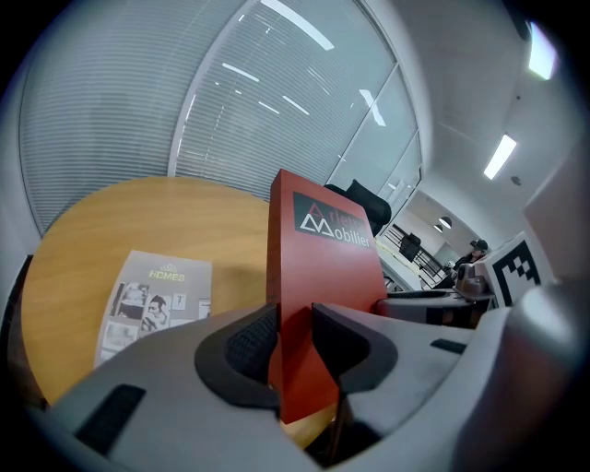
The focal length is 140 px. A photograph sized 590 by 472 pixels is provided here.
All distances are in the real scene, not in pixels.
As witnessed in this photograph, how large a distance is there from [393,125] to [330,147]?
3.070 feet

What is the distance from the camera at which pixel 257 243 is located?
1.498 feet

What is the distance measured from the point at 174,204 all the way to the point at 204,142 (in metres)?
0.392

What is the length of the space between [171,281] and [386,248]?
160.3 centimetres

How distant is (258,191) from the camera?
35.56 inches

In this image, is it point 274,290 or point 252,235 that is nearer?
point 274,290

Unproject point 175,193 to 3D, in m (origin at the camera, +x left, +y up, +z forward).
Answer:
(0.475, 0.174, 0.449)

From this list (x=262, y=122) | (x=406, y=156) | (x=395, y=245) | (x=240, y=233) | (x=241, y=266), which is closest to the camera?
(x=241, y=266)

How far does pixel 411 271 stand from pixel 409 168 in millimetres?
1890

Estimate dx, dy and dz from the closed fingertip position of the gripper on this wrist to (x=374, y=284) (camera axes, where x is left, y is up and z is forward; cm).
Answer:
(-8.7, -0.4, 3.7)

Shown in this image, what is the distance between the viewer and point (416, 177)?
90.63 inches

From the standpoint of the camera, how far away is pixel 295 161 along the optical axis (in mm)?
895

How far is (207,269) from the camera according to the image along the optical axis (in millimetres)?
251

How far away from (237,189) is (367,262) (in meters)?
0.786

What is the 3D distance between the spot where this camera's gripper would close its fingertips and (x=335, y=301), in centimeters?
3.2

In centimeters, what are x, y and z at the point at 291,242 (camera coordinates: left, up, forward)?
(0.2, -0.6, 12.0)

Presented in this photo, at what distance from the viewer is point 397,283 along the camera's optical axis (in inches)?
34.79

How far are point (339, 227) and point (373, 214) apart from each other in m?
0.750

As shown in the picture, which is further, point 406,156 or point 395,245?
point 395,245

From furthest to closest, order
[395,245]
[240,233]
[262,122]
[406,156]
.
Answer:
1. [395,245]
2. [406,156]
3. [262,122]
4. [240,233]

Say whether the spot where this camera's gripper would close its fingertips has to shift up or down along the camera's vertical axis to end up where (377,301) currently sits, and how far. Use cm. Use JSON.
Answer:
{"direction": "down", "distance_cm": 2.2}

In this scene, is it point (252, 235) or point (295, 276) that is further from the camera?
point (252, 235)

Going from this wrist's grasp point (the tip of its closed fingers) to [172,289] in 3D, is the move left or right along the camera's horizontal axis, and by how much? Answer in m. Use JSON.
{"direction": "left", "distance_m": 0.212}

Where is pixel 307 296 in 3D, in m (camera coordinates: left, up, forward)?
(-0.011, -0.050, 0.111)

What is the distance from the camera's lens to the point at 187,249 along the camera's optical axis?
0.302m

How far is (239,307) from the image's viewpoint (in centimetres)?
25.8

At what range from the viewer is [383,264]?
3.136 ft
